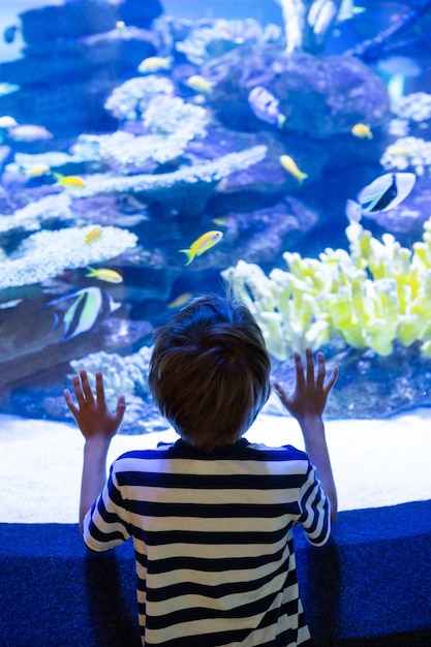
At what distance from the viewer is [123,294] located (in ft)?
15.6

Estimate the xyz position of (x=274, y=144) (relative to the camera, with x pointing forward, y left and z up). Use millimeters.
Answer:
(6832, -781, 2378)

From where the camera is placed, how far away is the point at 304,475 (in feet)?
3.48

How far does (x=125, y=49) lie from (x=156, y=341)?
7.53 metres

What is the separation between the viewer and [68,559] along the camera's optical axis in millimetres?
1396

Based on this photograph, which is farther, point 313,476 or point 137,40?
point 137,40

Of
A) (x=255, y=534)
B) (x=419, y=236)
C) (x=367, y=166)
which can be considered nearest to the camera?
(x=255, y=534)

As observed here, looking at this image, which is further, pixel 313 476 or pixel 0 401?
pixel 0 401

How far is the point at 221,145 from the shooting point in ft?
21.6

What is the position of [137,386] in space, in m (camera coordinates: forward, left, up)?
(4.19, 0.63, -0.51)

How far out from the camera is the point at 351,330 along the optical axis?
373cm

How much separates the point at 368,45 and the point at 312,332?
5.28 meters

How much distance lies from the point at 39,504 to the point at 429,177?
6198mm

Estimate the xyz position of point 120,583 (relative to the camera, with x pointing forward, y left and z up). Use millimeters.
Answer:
(1362, 251, -687)

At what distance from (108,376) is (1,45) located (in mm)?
6094

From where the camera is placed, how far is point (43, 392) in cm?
423

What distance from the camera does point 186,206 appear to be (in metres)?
5.40

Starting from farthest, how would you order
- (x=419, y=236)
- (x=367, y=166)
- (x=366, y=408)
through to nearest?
(x=367, y=166)
(x=419, y=236)
(x=366, y=408)

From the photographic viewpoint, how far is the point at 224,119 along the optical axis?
698cm

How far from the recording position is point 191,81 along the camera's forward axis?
6.70 metres

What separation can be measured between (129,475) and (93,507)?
7.0 inches

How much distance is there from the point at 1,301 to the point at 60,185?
1662mm

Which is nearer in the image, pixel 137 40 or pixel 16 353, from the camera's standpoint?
pixel 16 353
